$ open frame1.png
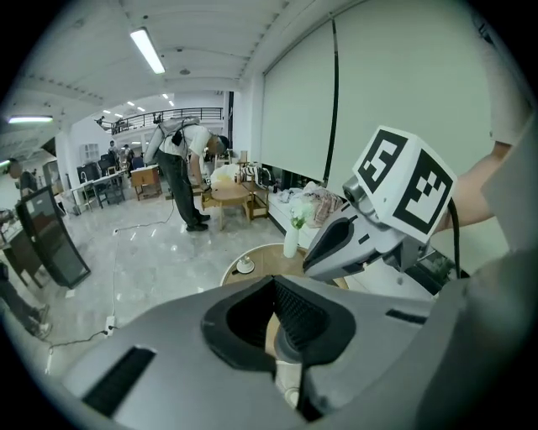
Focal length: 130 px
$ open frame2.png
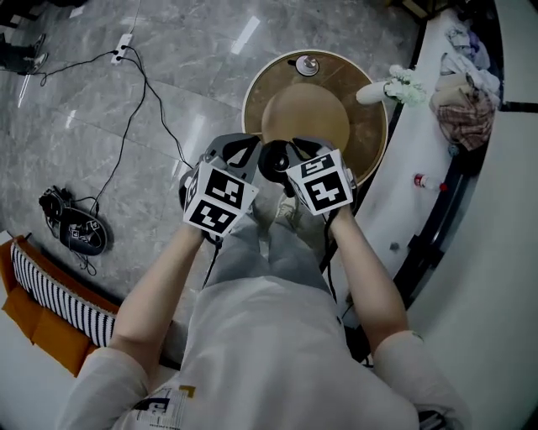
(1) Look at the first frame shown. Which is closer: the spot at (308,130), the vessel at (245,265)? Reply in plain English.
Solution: Measured from the camera, the closer of the spot at (308,130) and the vessel at (245,265) is the vessel at (245,265).
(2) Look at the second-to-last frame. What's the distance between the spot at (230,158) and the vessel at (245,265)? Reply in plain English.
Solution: The vector from the spot at (230,158) to the vessel at (245,265) has a length of 3.51 meters.
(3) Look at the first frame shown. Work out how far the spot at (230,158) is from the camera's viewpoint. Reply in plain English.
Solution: The picture puts the spot at (230,158) at a depth of 3.41 meters.
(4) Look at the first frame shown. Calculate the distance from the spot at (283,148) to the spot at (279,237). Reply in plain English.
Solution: Taking depth into account, the spot at (283,148) and the spot at (279,237) are 1.25 meters apart.
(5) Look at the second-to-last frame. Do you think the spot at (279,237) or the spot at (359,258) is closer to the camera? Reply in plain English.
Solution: Between the spot at (279,237) and the spot at (359,258), the lens is nearest to the spot at (359,258).
